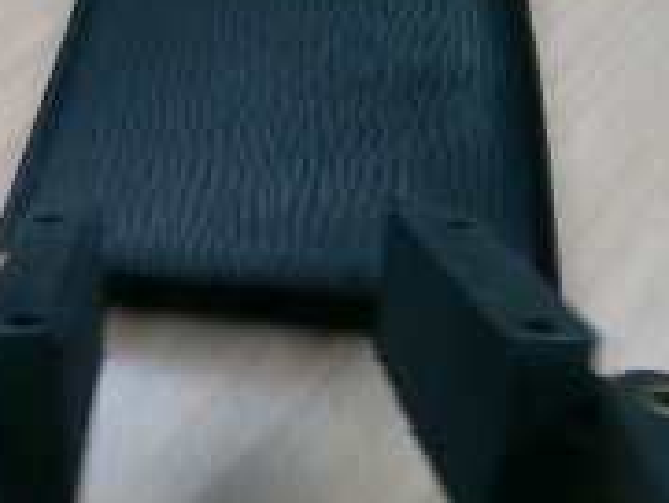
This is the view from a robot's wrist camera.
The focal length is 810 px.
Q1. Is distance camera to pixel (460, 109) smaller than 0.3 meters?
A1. yes

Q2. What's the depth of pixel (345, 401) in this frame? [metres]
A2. ~0.141 meters

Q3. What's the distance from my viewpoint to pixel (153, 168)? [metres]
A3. ~0.154 meters

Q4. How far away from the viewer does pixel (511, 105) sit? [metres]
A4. ~0.170 meters

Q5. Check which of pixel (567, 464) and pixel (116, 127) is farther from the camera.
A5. pixel (116, 127)

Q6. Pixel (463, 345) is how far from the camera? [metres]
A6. ~0.083 meters

